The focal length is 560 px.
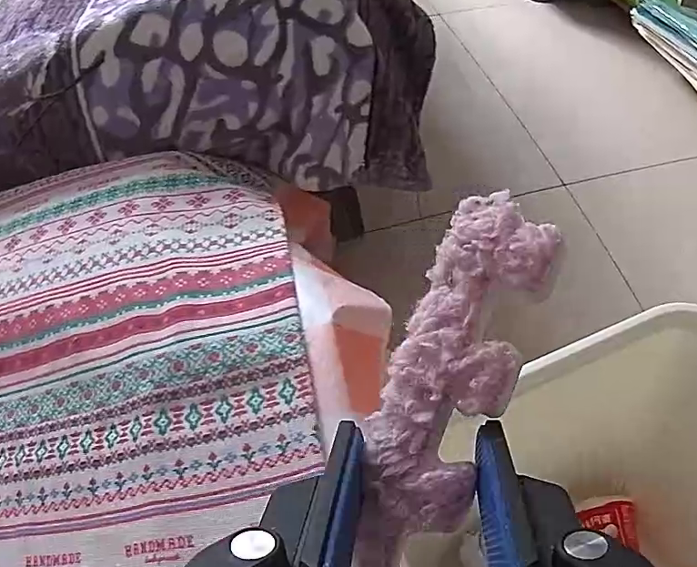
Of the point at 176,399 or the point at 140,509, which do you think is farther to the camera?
the point at 176,399

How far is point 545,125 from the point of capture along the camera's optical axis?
79.9cm

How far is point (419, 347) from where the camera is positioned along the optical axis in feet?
0.402

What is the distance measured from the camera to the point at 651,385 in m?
0.299

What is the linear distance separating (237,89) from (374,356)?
294 mm

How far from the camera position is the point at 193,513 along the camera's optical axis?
25.4cm

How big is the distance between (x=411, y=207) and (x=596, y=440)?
0.454 m

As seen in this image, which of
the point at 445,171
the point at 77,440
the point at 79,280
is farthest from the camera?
the point at 445,171

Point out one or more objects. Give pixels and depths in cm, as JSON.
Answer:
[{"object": "fuzzy purple strip", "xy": [441, 399], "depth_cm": 11.9}, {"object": "tiled floor", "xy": [603, 181], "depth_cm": 70.7}]

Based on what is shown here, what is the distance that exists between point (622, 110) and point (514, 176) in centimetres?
25.4

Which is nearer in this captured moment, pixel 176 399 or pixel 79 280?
pixel 176 399

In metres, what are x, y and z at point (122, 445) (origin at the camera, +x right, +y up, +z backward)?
(-0.127, -0.087, -0.284)

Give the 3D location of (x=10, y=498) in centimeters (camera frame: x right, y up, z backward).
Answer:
(-20.7, -12.4, -27.4)

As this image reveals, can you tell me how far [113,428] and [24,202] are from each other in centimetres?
28.0

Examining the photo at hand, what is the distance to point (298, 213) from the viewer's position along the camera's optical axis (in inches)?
21.59

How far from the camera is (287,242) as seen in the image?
0.372 meters

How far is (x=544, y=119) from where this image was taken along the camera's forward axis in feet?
2.656

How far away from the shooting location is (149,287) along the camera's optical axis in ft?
1.155
